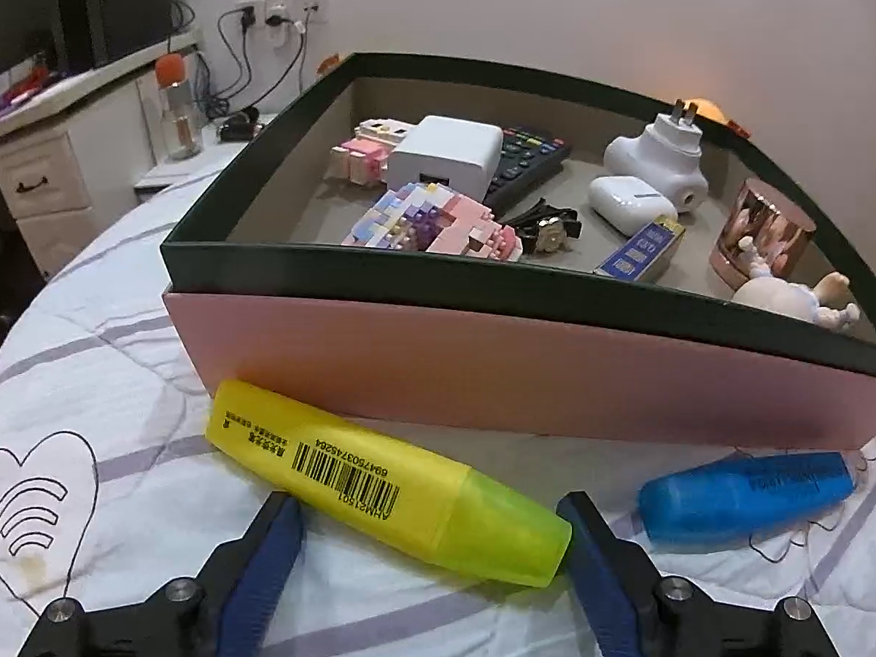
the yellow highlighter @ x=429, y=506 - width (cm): 2.4
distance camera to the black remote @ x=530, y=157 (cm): 22.0
